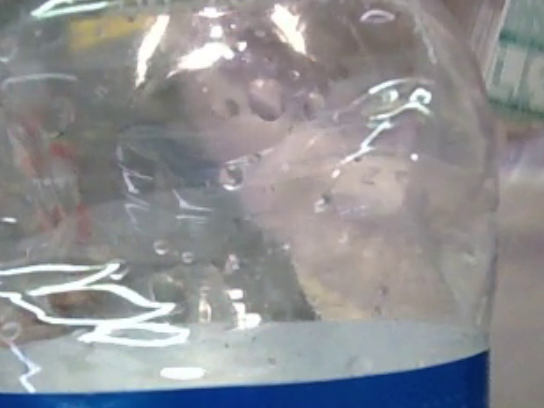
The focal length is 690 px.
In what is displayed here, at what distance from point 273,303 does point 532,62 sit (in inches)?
9.53

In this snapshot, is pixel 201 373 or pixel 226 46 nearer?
pixel 201 373

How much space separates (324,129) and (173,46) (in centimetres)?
1.8

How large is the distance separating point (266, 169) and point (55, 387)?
0.096ft

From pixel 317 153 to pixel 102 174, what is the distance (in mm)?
22

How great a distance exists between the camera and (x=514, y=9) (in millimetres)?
280

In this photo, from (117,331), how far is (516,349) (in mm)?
199

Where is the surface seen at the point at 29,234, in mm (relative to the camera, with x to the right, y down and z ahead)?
(-24, 3, 66)

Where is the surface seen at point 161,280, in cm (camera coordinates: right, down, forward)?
(-1.0, 0.7, 6.1)

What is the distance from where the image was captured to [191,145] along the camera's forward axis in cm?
6.9

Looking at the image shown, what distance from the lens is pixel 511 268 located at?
0.638 feet

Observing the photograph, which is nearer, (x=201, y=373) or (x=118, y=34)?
(x=201, y=373)

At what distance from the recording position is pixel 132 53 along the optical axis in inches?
2.90

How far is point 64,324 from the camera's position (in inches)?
2.34

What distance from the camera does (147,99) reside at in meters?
0.071

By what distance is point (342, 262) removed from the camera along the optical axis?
0.215ft

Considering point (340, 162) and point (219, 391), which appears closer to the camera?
point (219, 391)

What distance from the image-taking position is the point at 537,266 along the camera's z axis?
19.2 cm

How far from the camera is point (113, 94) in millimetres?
72

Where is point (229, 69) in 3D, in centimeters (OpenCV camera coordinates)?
(-0.4, -1.4, 7.4)
